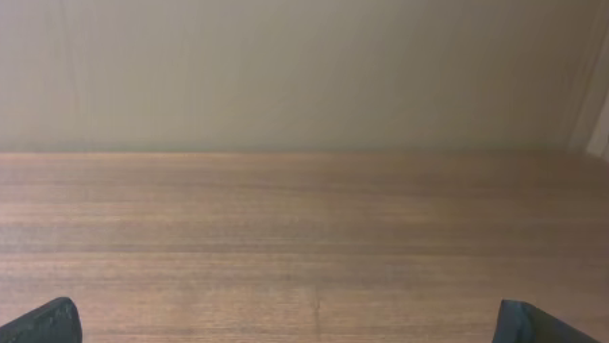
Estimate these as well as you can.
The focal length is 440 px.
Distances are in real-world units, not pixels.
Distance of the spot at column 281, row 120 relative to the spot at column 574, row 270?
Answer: 39.7 centimeters
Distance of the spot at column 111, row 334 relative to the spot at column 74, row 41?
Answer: 39.9 centimeters
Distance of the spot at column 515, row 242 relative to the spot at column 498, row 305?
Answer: 10.8 centimeters
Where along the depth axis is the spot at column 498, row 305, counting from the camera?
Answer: 37.6 centimeters
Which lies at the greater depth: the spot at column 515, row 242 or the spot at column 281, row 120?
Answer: the spot at column 281, row 120
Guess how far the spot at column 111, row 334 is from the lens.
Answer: 32.4 centimeters
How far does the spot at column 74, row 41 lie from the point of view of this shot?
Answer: 55.2 centimeters
